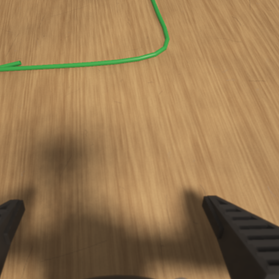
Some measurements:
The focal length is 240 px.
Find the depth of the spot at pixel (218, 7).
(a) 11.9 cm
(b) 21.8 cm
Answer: (b)
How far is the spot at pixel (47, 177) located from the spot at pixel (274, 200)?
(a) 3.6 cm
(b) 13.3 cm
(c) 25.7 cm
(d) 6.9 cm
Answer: (b)
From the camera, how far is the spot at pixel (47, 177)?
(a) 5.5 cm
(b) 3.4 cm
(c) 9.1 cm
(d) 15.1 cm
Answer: (d)
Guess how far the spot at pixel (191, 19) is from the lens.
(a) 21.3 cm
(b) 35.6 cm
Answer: (a)
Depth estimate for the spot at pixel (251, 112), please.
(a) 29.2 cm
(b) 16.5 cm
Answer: (b)
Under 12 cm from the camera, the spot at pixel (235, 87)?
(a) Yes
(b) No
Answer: (b)
